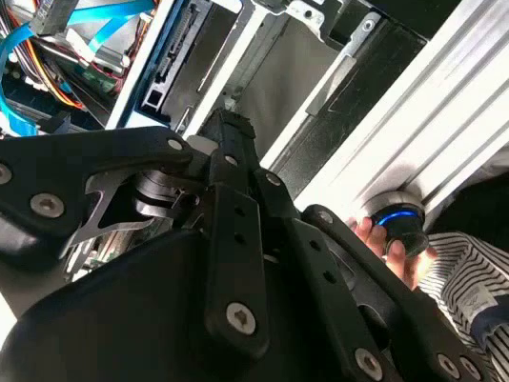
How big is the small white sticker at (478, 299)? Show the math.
Real size ≈ 6.0 cm
Edge pixels: (462, 311), (489, 292)
Size in the image = sqrt((489 - 462)^2 + (311 - 292)^2) = 33 px
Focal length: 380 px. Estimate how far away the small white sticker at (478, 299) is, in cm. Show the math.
Distance from the camera = focal length * real size / size in the image = 380 * 6.0 / 33 = 69.1 cm
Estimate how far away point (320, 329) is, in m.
0.07
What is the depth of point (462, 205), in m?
0.74
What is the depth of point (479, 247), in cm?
70.0
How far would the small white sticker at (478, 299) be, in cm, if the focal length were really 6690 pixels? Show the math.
Distance from the camera = focal length * real size / size in the image = 6690 * 6.0 / 33 = 1216.4 cm
